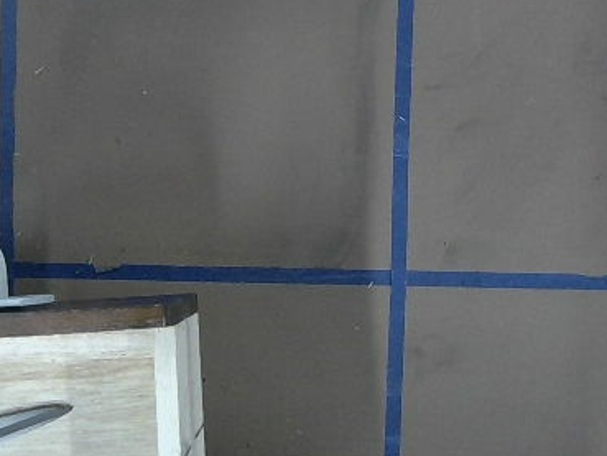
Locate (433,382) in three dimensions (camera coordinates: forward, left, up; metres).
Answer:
(0.477, -0.082, -0.097)

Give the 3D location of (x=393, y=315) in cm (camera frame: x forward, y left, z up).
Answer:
(47.5, -5.6, -5.4)

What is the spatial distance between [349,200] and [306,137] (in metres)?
0.046

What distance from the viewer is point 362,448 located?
0.480m

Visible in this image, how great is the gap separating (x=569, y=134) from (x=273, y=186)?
0.186 meters

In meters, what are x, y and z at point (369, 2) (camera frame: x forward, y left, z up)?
(0.464, -0.040, 0.137)

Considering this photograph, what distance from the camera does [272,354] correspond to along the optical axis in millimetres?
477

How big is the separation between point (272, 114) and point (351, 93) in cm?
5.0

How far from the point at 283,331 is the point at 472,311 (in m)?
0.119

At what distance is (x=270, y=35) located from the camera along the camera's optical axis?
466mm

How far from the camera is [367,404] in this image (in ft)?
1.568

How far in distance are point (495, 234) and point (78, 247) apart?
0.258 m

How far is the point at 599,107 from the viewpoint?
0.464 m

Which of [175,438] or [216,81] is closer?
[175,438]

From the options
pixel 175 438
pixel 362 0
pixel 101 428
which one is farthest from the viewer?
pixel 362 0

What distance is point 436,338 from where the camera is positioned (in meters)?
0.475

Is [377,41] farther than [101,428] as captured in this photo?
Yes

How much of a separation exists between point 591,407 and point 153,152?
31.7 centimetres

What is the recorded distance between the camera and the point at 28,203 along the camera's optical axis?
0.475 metres

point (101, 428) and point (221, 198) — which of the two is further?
point (221, 198)

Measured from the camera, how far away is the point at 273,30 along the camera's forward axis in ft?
1.529

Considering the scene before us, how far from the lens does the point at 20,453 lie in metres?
0.358

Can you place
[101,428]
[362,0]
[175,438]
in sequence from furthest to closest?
[362,0]
[101,428]
[175,438]
